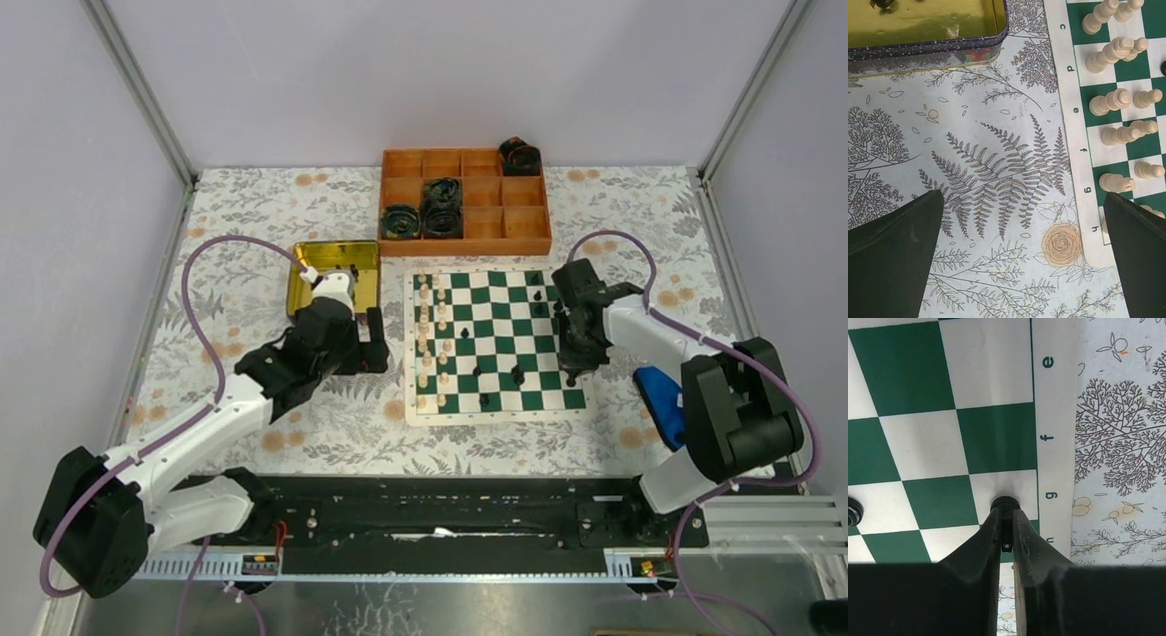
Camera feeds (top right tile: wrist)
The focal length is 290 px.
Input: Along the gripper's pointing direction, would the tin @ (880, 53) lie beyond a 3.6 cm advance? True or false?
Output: true
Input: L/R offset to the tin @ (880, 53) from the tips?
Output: left by 91 mm
